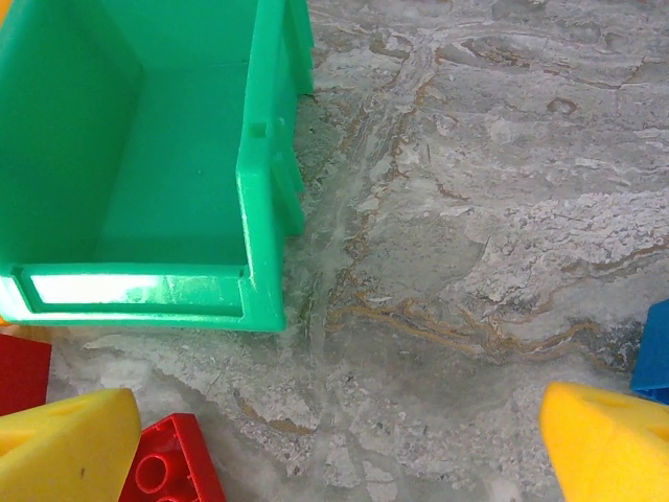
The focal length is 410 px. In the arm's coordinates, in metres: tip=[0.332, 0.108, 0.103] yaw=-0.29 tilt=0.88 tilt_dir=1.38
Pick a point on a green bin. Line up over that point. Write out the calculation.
Green bin: pixel (267, 157)
Where the gripper would land: (366, 421)
Gap right in the image ≈ -0.023 m
Gap up in the image ≈ 0.078 m
Image right, in the arm's axes = (cos(yaw), sin(yaw)) = (cos(-0.29), sin(-0.29)) = (0.958, -0.286)
Image up, in the arm's axes = (-sin(yaw), cos(yaw)) = (0.286, 0.958)
Move = gap right * image right + gap up * image up = -0.023 * (0.958, -0.286) + 0.078 * (0.286, 0.958) = (0.000, 0.081) m
New position = tip + move = (0.332, 0.108) + (0.000, 0.081) = (0.332, 0.189) m
Distance to move = sqrt(0.000^2 + 0.081^2) = 0.081 m
Lined up already (within 0.02 m)? 0.081 >= 0.02, so no
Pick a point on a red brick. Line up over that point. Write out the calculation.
Red brick: pixel (167, 460)
Where the gripper would land: (366, 421)
Gap right in the image ≈ -0.074 m
Gap up in the image ≈ -0.013 m
Image right, in the arm's axes = (cos(yaw), sin(yaw)) = (cos(-0.29), sin(-0.29)) = (0.958, -0.286)
Image up, in the arm's axes = (-sin(yaw), cos(yaw)) = (0.286, 0.958)
Move = gap right * image right + gap up * image up = -0.074 * (0.958, -0.286) + (-0.013) * (0.286, 0.958) = (-0.075, 0.009) m
New position = tip + move = (0.332, 0.108) + (-0.075, 0.009) = (0.257, 0.117) m
Distance to move = sqrt((-0.075)^2 + 0.009^2) = 0.076 m
Lined up already (within 0.02 m)? 0.076 >= 0.02, so no
